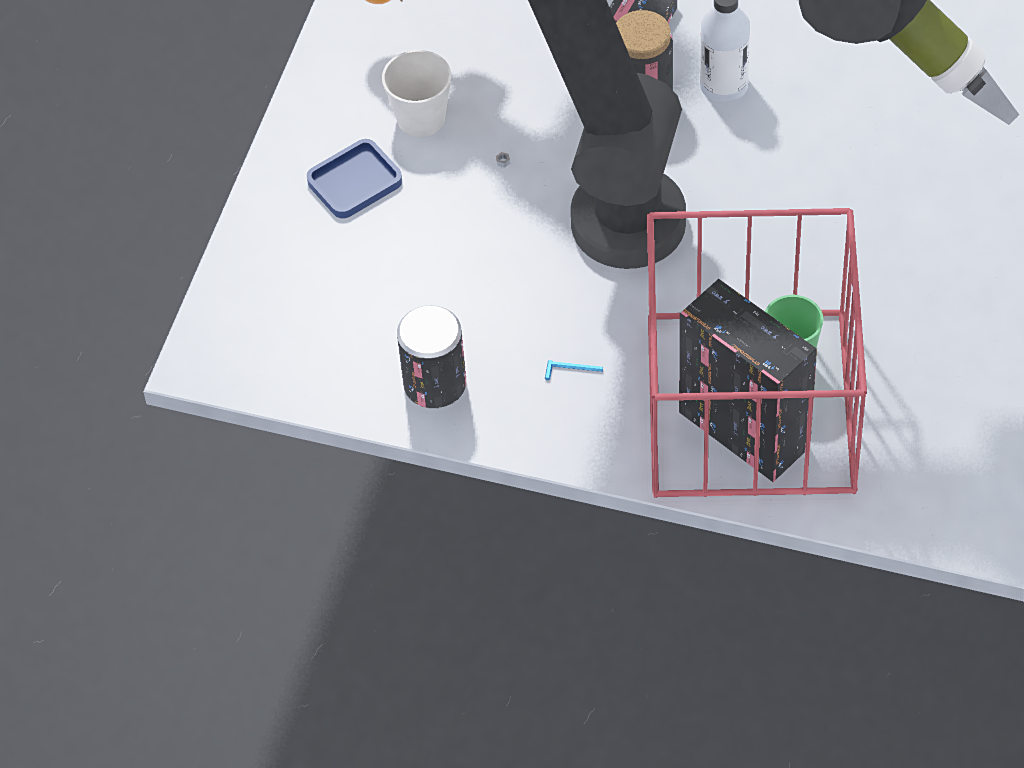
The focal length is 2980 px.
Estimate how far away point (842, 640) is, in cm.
408.5
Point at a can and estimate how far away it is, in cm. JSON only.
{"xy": [432, 356], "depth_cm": 337.6}
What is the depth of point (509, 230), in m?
3.609
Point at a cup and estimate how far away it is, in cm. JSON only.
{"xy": [418, 91], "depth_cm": 371.7}
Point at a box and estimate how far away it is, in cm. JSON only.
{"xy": [745, 363], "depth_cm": 325.0}
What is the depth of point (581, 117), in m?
3.413
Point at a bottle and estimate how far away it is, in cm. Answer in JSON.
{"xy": [724, 52], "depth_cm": 363.1}
